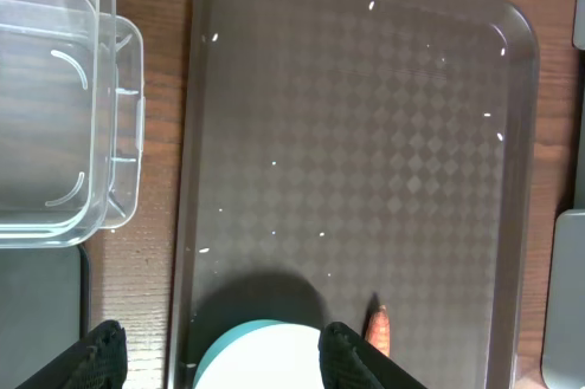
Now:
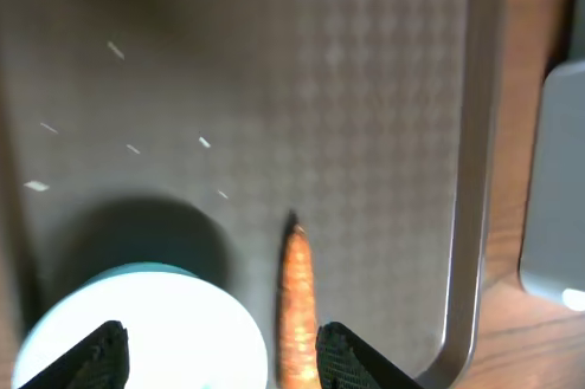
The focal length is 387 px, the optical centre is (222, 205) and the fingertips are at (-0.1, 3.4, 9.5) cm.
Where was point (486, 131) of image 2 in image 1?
[517, 250]
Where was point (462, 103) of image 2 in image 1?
[499, 227]
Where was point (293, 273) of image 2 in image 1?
[376, 342]
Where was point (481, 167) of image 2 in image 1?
[513, 277]
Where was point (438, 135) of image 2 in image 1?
[482, 249]
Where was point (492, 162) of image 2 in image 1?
[521, 274]
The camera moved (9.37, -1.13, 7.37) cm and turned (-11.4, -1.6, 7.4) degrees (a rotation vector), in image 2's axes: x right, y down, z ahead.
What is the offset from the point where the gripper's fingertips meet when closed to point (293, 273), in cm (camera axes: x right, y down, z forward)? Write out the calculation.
In image 1: (376, 342)
Lens distortion: small
Corrected for the turn = (376, 342) rotated by (11.4, 1.6, -7.4) degrees = (393, 241)
Shift in x = 393 - 293 = 100 px
Pixels from centre = 393 - 222 = 171 px
Depth = (focal length × move right - pixels from centre × move ahead) / shift = (387 × 9.37 - 171 × 7.37) / 100 = (3626.19 - 1260.27) / 100 = 2365.92 / 100 = 23.7 cm
Right of the camera = (x - centre x) × depth / focal length = (293 - 222) × 23.7 / 387 = 4.3 cm
Down from the camera = (y - centre y) × depth / focal length = (273 - 205) × 23.7 / 387 = 4.2 cm
Offset = (right, down, depth) - fingertips = (4.3, 4.2, 23.7) - (-0.1, 3.4, 9.5) = (4.4, 0.8, 14.2) cm
If I closed now, would that point be between the fingertips? no
